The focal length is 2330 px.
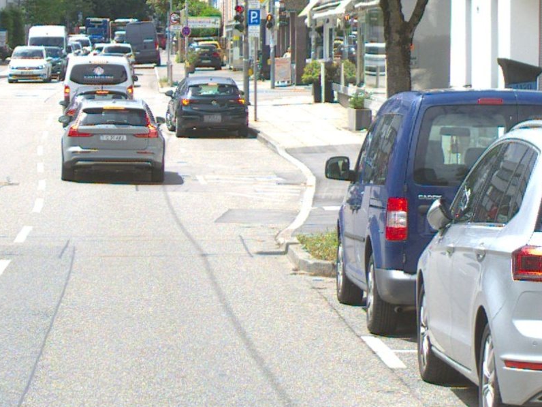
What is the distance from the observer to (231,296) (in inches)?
806

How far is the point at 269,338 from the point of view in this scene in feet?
55.4

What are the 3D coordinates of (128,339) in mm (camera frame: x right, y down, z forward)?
(-1017, 960, 16584)

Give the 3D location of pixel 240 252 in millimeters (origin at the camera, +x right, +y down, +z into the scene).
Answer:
(-342, 533, 25602)

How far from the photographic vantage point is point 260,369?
14928 millimetres

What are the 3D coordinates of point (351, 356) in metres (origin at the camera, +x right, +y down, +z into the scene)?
(0.54, 1.03, 15.76)

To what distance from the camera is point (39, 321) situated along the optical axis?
1817 cm

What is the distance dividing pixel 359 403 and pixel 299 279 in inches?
357

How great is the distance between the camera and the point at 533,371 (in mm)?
11036

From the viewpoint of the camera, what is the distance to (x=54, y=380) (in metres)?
14.2

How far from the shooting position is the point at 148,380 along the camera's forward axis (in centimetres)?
1433

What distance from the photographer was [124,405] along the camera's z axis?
13.1 meters

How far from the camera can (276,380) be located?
14393 mm
